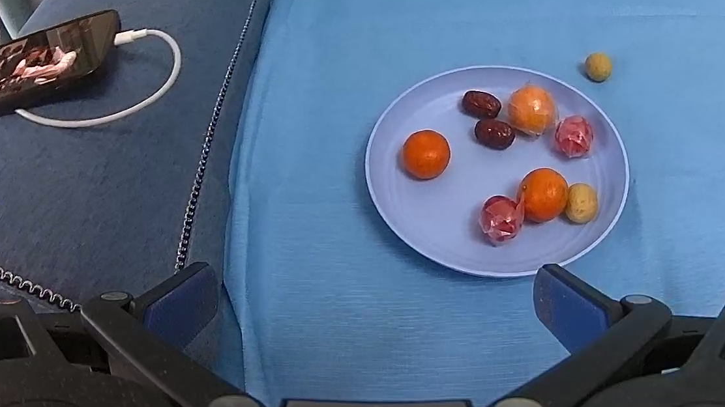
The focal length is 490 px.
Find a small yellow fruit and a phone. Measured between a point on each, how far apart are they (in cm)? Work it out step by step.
Small yellow fruit: pixel (581, 202), depth ≈ 31.2 cm
Phone: pixel (24, 70), depth ≈ 25.6 cm
Difference across the image ≈ 38.6 cm
Depth difference = 31.2 − 25.6 = 5.6 cm
Total distance = √(difference across the image² + depth difference²) = √(38.6² + 5.6²) = 39.0 cm
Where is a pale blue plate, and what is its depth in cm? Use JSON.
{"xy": [393, 185], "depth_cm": 36.1}
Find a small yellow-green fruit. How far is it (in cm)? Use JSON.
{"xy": [598, 67], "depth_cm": 40.8}
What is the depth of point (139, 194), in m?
0.27
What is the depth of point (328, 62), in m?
0.47
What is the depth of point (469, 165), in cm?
36.8
